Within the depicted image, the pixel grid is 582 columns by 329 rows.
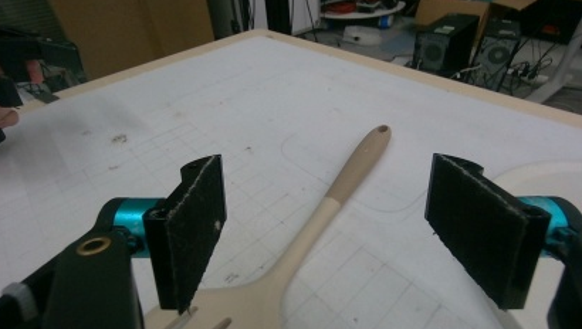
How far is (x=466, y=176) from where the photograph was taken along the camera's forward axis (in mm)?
83

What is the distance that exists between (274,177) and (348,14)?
8.470 ft

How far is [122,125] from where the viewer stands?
0.379m

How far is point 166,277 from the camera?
2.70 inches

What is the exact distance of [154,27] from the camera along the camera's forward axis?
65.65 inches

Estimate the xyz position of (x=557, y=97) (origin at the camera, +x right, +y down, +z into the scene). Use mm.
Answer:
(1342, -340, 1529)

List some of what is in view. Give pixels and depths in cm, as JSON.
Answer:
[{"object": "spatula", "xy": [327, 206], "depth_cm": 23.4}]

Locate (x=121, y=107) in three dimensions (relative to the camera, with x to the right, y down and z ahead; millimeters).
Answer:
(-230, -78, 419)

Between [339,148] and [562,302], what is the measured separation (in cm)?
25.1

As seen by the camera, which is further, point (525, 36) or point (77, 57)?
point (525, 36)

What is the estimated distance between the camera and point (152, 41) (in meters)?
1.707

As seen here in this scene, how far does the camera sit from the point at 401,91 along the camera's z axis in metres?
0.390

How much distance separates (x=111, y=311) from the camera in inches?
1.83

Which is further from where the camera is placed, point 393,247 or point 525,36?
point 525,36

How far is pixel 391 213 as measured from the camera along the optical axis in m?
0.237

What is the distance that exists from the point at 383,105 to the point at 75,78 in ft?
6.910

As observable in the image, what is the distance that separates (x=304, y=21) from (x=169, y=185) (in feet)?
7.676
